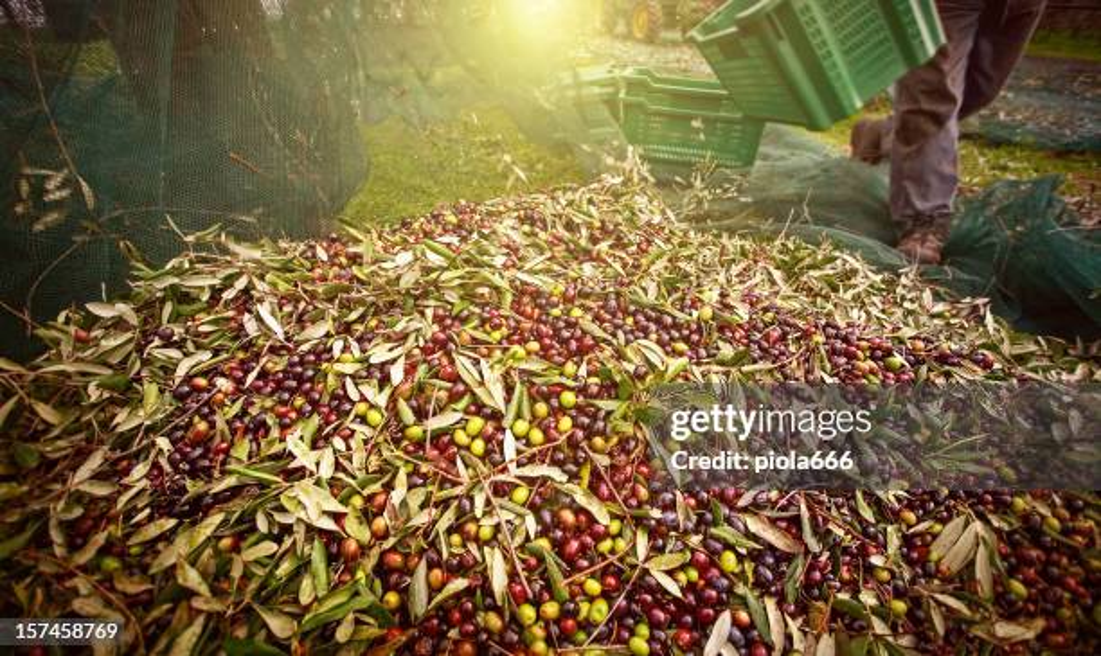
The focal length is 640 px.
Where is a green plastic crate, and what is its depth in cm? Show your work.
Position in the image: (684, 121)
Edge pixels: (619, 97), (756, 148)
Span in pixels = sqrt((756 - 619)^2 + (148 - 97)^2) = 146 px
Physical span ≈ 50.0 cm
Depth = focal length * physical span / span in pixels = 640 * 50.0 / 146 = 219.2 cm
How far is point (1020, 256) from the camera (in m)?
1.659
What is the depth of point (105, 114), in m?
1.238
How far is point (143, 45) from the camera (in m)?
1.225
